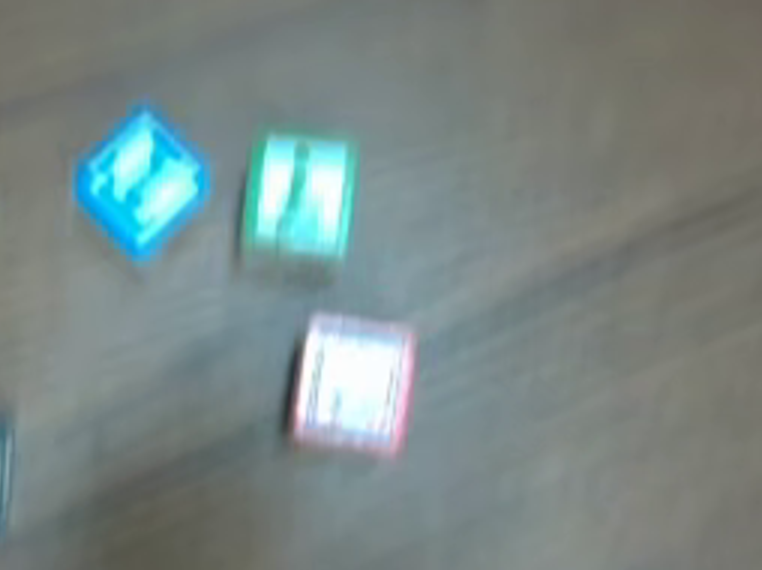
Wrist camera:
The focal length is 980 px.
Input: If I put my fingers on the left side of the blue-framed cube at pixel (x=142, y=190), from the camera's view, are they between the blue-framed cube at pixel (x=142, y=190) and the bug-picture cube at pixel (x=355, y=355)?
Output: No
Input: If the bug-picture cube at pixel (x=355, y=355) were spun around to face directly toward the blue-framed cube at pixel (x=142, y=190), which side of the picture would it be facing, left or right?
Output: Left
